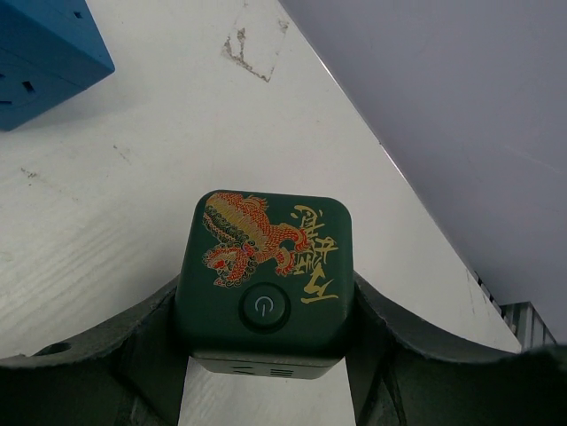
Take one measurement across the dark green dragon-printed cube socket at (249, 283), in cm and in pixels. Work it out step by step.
Real size ≈ 5.4 cm
Opposite edges: (178, 278), (354, 291)
Size in the image = √((354 - 178)² + (291 - 278)²) = 176 px
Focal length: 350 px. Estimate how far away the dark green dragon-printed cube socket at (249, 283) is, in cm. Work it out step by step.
Distance = focal length × real size / size in the image = 350 × 5.4 / 176 = 10.7 cm
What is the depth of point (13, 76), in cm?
12.5
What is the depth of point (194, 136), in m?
0.219
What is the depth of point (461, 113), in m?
0.352
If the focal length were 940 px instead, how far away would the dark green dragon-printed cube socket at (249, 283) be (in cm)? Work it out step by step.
Distance = focal length × real size / size in the image = 940 × 5.4 / 176 = 28.8 cm
